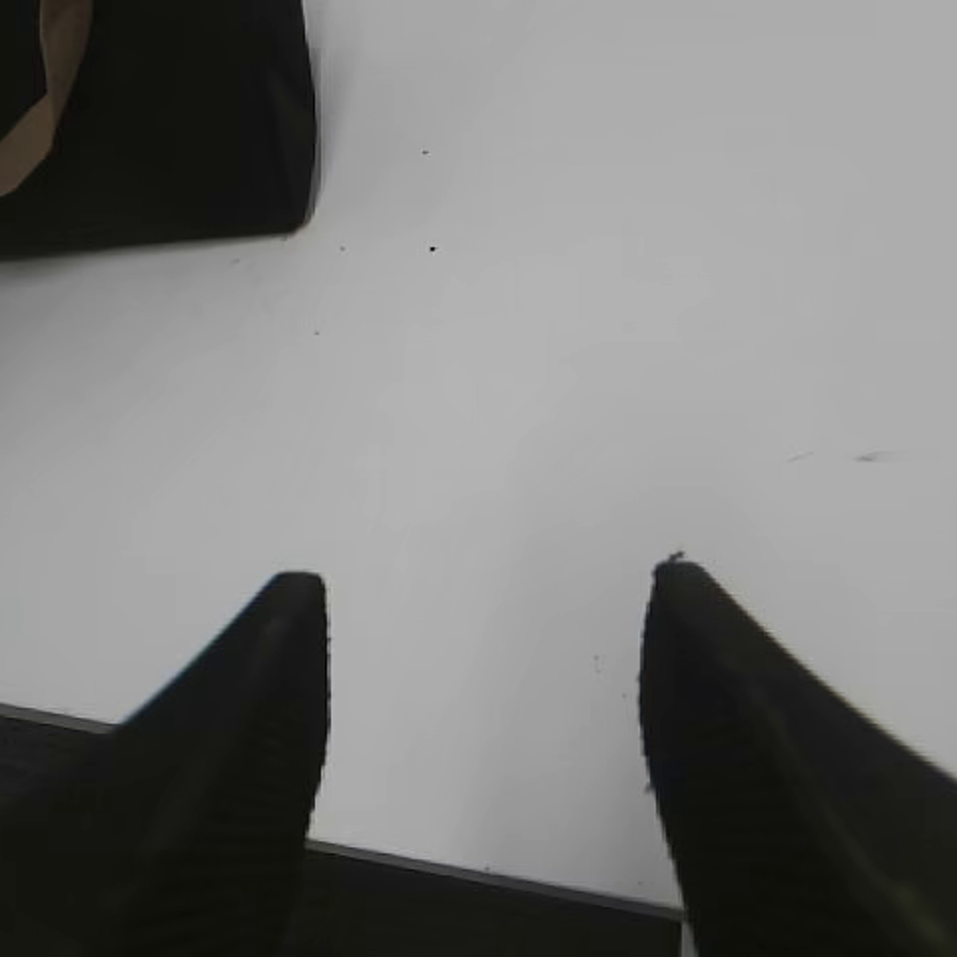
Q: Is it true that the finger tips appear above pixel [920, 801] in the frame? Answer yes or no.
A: Yes
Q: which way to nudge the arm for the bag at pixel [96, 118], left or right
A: Left
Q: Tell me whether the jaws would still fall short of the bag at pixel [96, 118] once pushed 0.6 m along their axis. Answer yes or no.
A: No
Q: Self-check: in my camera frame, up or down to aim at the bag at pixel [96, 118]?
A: Up
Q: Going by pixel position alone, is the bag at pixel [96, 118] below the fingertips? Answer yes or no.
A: No
